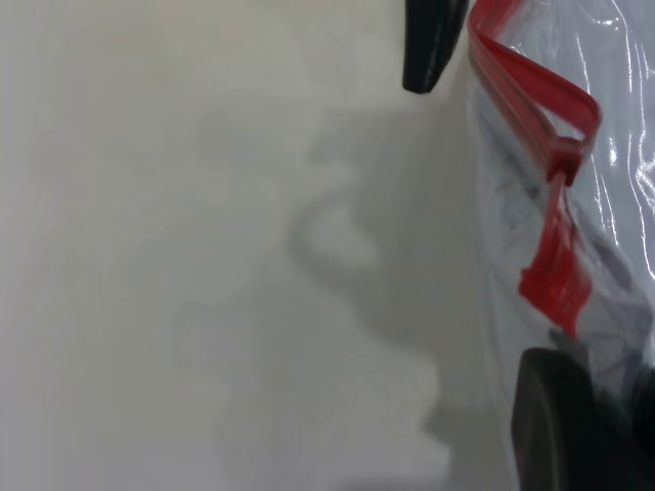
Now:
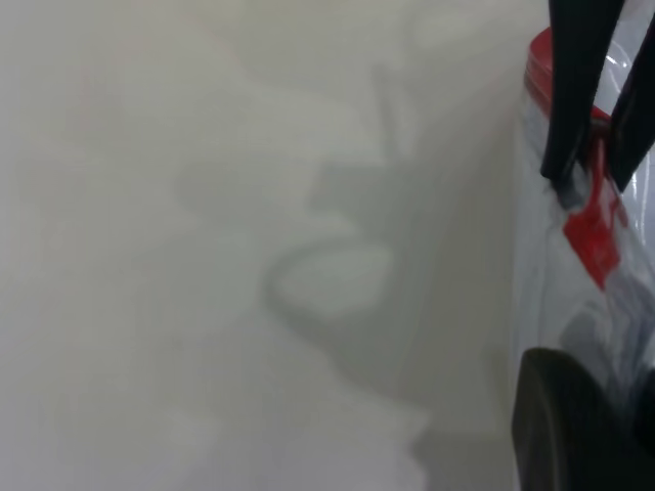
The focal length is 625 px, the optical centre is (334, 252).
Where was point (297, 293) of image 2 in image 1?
[295, 210]
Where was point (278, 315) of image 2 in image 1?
[277, 233]
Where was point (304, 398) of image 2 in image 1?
[308, 312]
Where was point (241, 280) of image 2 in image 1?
[237, 202]
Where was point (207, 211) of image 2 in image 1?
[198, 134]
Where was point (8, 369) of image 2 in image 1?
[15, 303]
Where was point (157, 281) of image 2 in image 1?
[153, 208]
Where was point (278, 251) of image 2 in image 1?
[274, 169]
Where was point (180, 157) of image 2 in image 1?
[167, 80]
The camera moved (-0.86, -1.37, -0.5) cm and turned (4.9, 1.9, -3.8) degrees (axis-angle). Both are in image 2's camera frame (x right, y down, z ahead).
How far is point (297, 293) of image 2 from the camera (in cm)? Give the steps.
Match in image 1: (295, 210)
Lens distortion: small
Corrected for the turn = (295, 210) rotated by (-4.9, -1.9, 3.8) degrees = (275, 260)
Disparity in y = 260 - 293 = -33 px
Pixels from centre = 260 - 252 = 8 px
Depth = (focal length · move down - pixels from centre · move ahead) / disparity = (625 · (-1.37) - 8 · (-0.5)) / (-33) = (-856.25 - (-4)) / (-33) = -852.25 / (-33) = 25.8 cm
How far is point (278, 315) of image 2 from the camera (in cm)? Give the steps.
Match in image 1: (277, 233)
Lens distortion: small
Corrected for the turn = (277, 233) rotated by (-4.9, -1.9, 3.8) degrees = (256, 282)
Disparity in y = 282 - 315 = -33 px
Pixels from centre = 282 - 252 = 30 px
Depth = (focal length · move down - pixels from centre · move ahead) / disparity = (625 · (-1.37) - 30 · (-0.5)) / (-33) = (-856.25 - (-15)) / (-33) = -841.25 / (-33) = 25.5 cm
